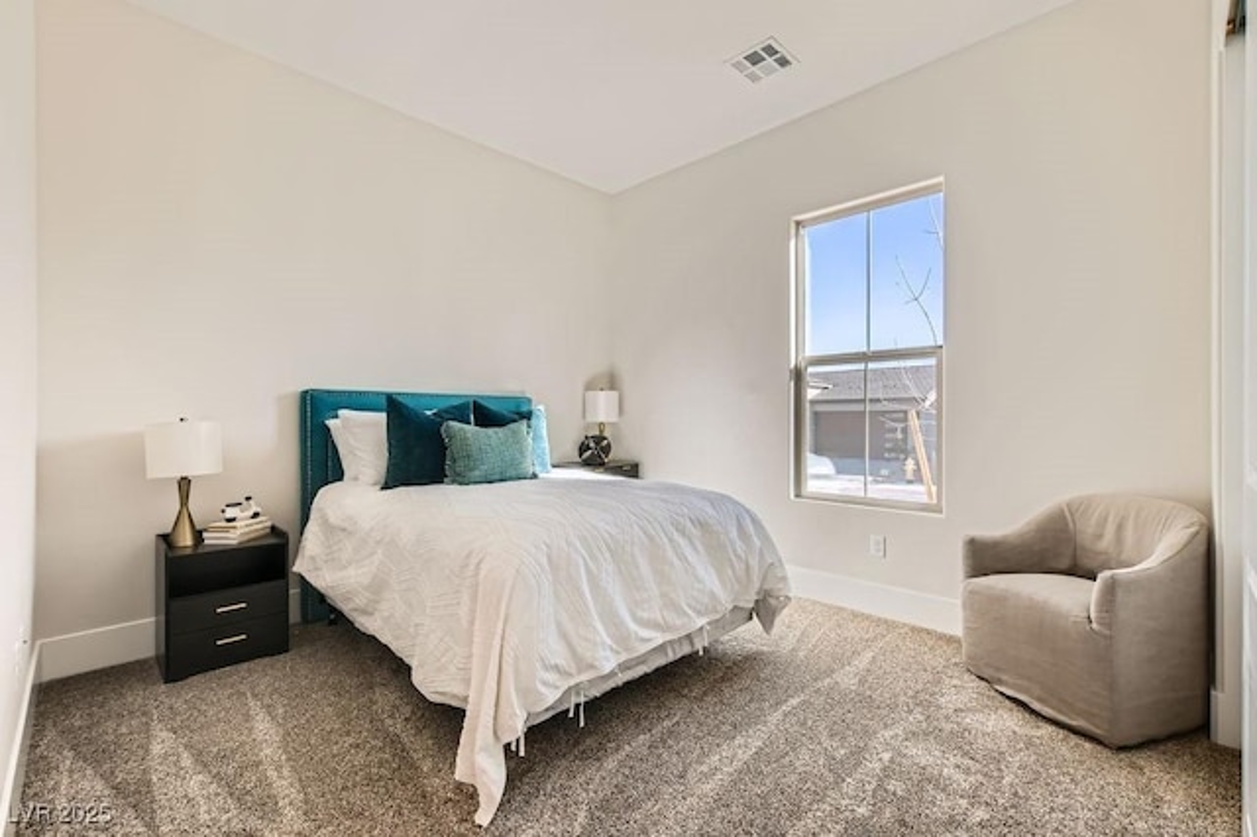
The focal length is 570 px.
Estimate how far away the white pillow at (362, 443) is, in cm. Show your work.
Opposite edges: (360, 411), (360, 484)
Actual size ≈ 38.6 cm
Size in the image = 484 − 411 = 73 px
Distance = focal length × actual size ÷ size in the image = 570 × 38.6 ÷ 73 = 301.4 cm
